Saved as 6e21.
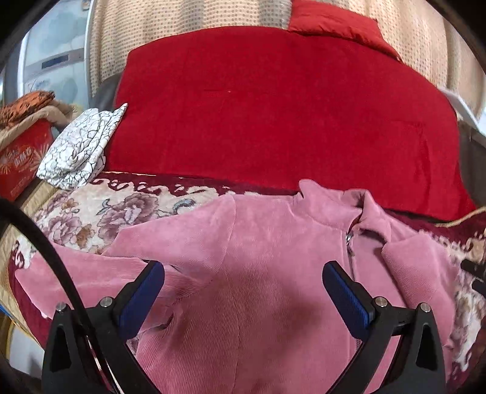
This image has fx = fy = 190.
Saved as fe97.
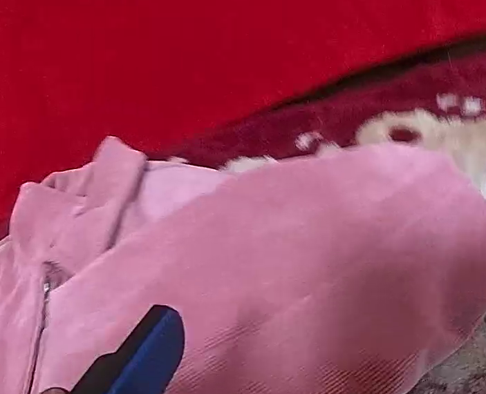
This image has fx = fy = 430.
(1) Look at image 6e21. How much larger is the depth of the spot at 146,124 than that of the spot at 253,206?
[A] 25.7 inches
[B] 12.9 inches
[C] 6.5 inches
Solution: [C] 6.5 inches
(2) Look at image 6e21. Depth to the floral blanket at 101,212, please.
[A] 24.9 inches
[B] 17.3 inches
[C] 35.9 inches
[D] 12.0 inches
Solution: [D] 12.0 inches
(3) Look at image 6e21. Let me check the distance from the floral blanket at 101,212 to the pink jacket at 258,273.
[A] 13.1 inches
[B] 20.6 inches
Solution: [A] 13.1 inches
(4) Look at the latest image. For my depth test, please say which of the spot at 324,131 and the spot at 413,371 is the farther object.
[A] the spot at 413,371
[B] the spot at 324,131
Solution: [B] the spot at 324,131
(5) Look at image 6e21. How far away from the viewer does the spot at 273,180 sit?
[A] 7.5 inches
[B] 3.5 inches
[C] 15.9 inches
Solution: [C] 15.9 inches
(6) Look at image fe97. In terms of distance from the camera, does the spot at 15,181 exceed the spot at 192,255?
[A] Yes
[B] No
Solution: [A] Yes
